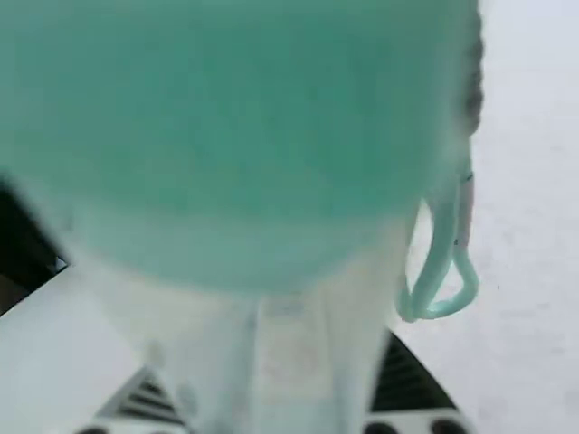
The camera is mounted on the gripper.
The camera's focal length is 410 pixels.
the spot at <477, 390> distance to camera: 7 inches.
distance from the spot at <577, 289> to the spot at <545, 378>: 2 inches.
the spot at <545, 378> depth value: 7 inches.
straight-line distance the spot at <516, 409> to the spot at <463, 392>: 1 inch.
the spot at <516, 409> observed depth: 7 inches.
the spot at <463, 392> depth value: 8 inches.
range to the spot at <577, 289>: 8 inches.
